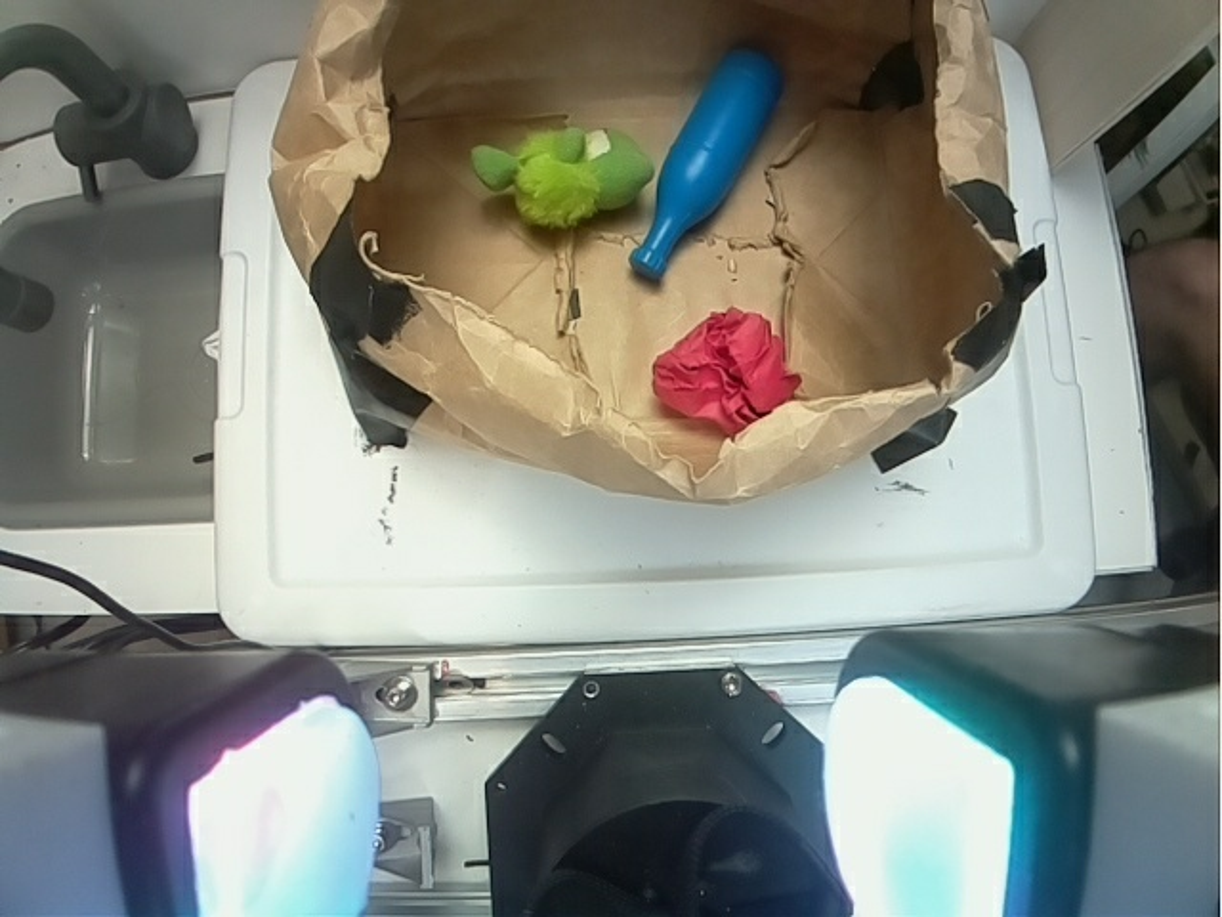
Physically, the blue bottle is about 118mm in length.
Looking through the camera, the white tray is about 292mm away.
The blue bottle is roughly 35mm across.
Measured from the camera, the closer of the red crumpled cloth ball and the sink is the red crumpled cloth ball.
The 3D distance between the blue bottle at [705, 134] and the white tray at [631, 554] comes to 196mm.
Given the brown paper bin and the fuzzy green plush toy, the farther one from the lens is the fuzzy green plush toy.
